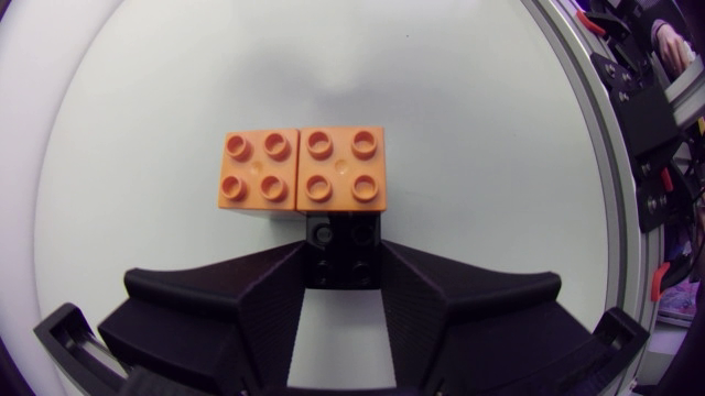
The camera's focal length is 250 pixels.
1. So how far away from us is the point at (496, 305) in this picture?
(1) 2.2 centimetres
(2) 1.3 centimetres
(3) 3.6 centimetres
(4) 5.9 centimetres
(3)
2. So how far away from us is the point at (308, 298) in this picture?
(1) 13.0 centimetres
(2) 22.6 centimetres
(1)
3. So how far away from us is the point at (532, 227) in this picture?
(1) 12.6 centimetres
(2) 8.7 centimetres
(1)
